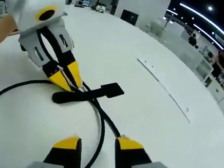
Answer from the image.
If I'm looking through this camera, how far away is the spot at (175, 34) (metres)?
1.913
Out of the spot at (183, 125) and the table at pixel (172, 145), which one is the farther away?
spot at (183, 125)
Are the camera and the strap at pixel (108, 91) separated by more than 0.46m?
No.
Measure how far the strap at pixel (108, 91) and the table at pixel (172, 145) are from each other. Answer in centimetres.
18.7
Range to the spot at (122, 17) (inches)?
100.4
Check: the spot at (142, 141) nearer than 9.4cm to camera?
No.
